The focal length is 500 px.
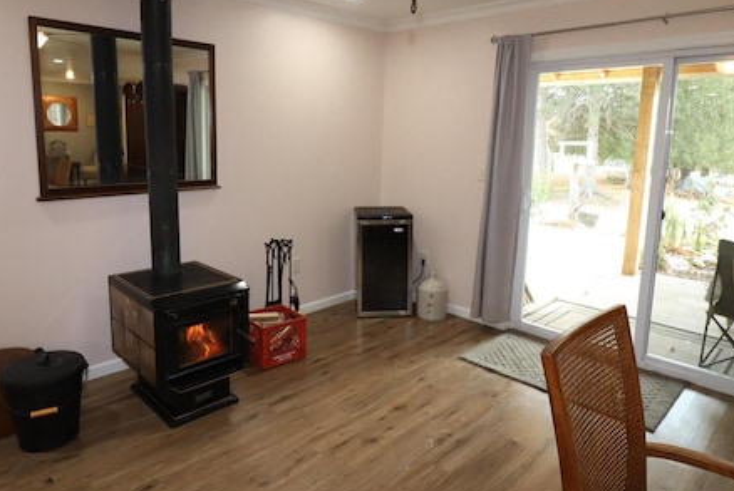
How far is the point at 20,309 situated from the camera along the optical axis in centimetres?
269

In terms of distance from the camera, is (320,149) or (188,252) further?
(320,149)

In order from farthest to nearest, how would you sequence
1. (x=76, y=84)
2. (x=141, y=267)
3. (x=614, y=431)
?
(x=141, y=267), (x=76, y=84), (x=614, y=431)

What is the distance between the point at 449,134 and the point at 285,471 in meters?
2.87

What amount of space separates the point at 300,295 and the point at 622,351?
314 centimetres

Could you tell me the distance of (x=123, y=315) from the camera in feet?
8.94

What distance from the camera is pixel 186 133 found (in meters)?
3.14

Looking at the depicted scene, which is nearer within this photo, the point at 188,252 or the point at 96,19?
the point at 96,19

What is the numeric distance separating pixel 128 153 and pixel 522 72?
274cm

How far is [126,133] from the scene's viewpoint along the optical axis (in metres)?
2.81

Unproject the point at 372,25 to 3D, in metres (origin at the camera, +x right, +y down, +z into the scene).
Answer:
(0.04, -1.92, 4.24)

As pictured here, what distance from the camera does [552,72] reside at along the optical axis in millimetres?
3629

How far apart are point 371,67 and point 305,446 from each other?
3.18m

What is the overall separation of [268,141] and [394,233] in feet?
4.15

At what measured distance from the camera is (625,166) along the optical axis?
356cm

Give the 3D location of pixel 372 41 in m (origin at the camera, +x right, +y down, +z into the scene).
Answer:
(0.04, -1.82, 4.31)

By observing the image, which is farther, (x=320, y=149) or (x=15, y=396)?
(x=320, y=149)

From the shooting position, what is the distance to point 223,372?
2.76 m

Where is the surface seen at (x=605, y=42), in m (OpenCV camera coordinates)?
(1.57, -1.35, 3.30)

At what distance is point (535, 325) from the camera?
403 centimetres

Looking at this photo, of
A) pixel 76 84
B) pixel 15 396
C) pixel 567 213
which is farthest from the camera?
pixel 567 213

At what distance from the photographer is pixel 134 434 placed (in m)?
2.54

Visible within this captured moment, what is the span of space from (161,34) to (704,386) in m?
3.86
